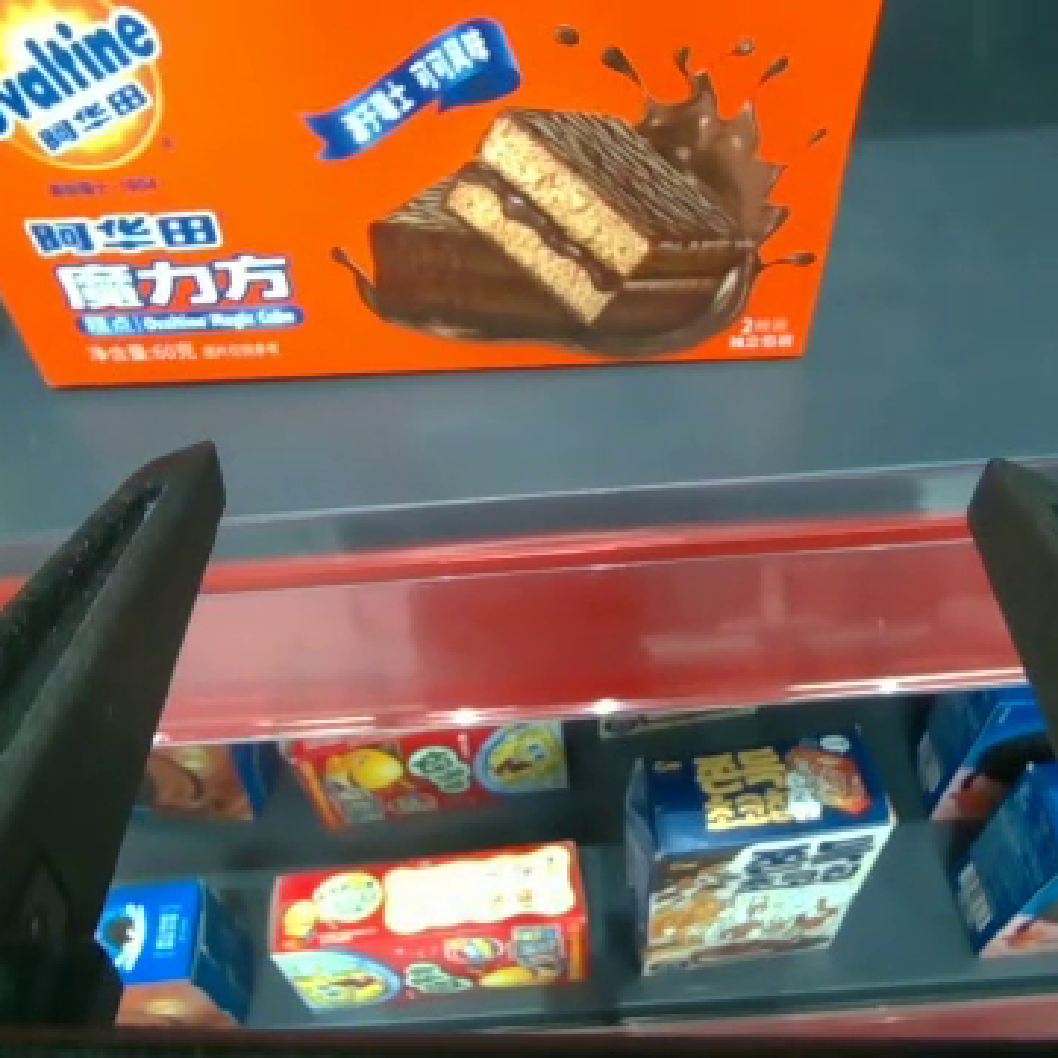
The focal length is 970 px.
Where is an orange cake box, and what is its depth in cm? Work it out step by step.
Pixel: (451, 924)
Endpoints: (271, 947), (586, 908)
Size in pixels = sqrt((586 - 271)**2 + (947 - 908)**2) = 317 px
Real size ~ 14.0 cm
Depth = focal length * real size / size in pixels = 970 * 14.0 / 317 = 42.8 cm
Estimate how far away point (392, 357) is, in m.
0.205
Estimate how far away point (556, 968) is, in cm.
45.5
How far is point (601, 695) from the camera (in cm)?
19.1
